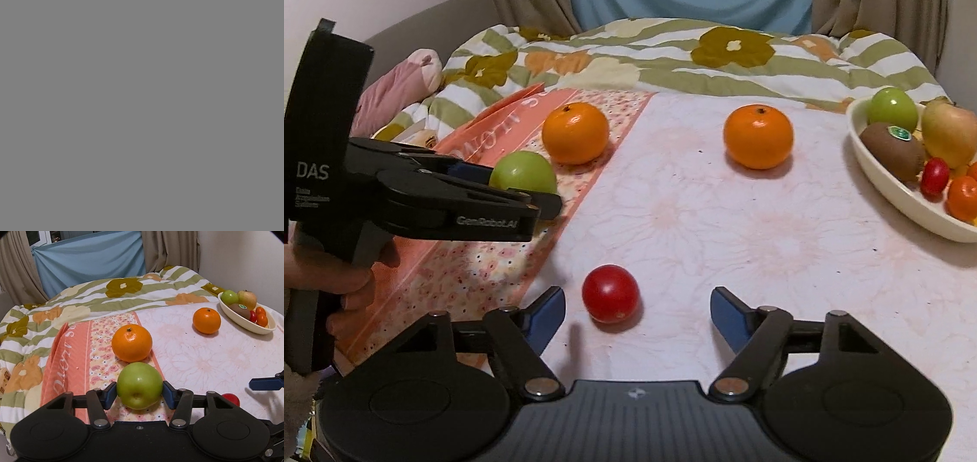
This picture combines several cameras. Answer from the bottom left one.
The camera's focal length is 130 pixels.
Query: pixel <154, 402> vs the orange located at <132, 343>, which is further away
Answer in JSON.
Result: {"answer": "orange located at <132, 343>"}
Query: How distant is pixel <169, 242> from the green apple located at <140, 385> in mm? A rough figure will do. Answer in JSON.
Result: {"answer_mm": 1329}
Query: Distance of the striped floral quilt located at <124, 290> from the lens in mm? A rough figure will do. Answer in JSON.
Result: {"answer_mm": 808}
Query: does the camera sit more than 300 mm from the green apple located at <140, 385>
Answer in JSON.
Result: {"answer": false}
